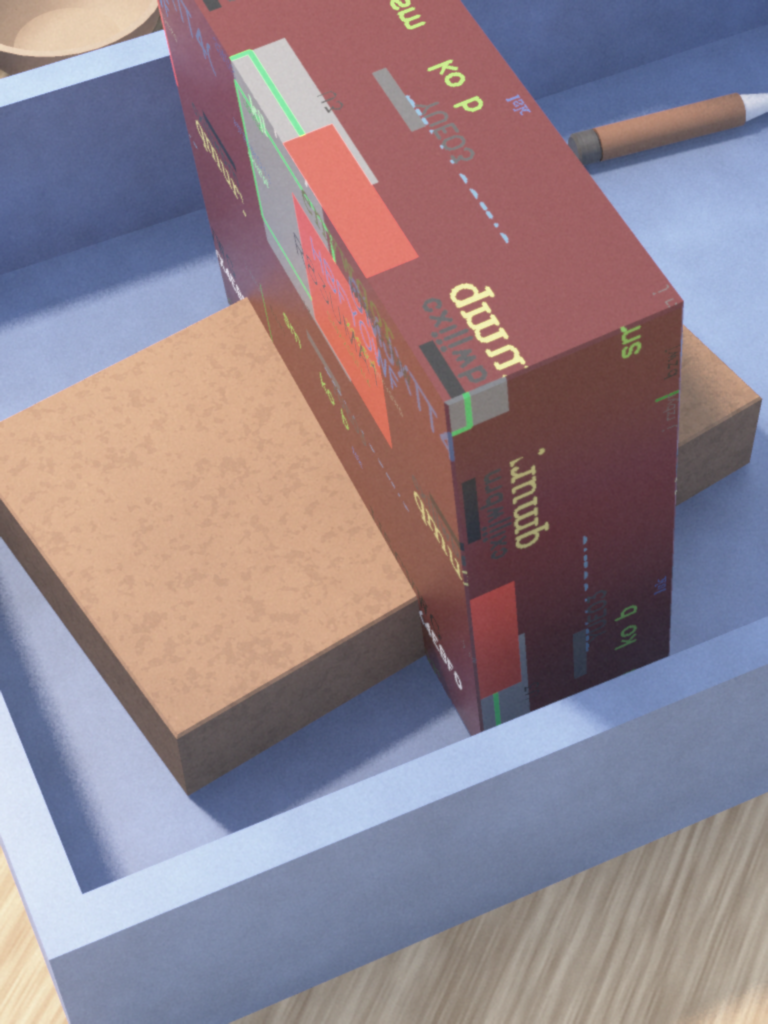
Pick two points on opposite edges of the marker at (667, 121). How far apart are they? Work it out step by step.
Real size ≈ 1.2 cm
Opposite edges: (665, 110), (673, 142)
Apparent size = √((673 - 665)² + (142 - 110)²) = 33 px
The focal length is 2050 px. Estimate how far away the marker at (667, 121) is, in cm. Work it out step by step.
Depth = focal length × real size / apparent size = 2050 × 1.2 / 33 = 74.5 cm
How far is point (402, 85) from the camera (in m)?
0.515
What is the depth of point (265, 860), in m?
0.494
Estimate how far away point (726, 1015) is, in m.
0.548
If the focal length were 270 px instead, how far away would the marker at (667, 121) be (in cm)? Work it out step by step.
Depth = focal length × real size / apparent size = 270 × 1.2 / 33 = 9.8 cm
